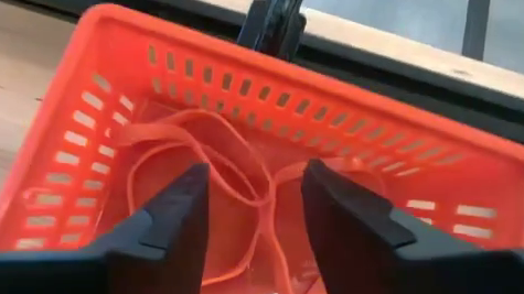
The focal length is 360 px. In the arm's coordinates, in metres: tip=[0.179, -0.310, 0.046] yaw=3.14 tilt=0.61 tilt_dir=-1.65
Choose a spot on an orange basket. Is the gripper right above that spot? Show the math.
Orange basket: at (142, 47)
Going straight down, the gripper lands at: (245, 183)
Offset right in the picture: about -0.038 m
Offset up in the picture: about 0.042 m
Picture right, in the arm's axes = (cos(yaw), sin(yaw)) = (cos(3.14), sin(3.14)) = (-1.000, 0.002)
Picture up, in the arm's axes = (-sin(yaw), cos(yaw)) = (-0.002, -1.000)
Move = offset right * picture right + offset up * picture up = -0.038 * (-1.000, 0.002) + 0.042 * (-0.002, -1.000) = (0.038, -0.042) m
New position = tip + move = (0.179, -0.310) + (0.038, -0.042) = (0.217, -0.352) m
Length of the move = sqrt(0.038^2 + (-0.042)^2) = 0.057 m
Lined up (within 0.02 m)? 0.057 >= 0.02, so no
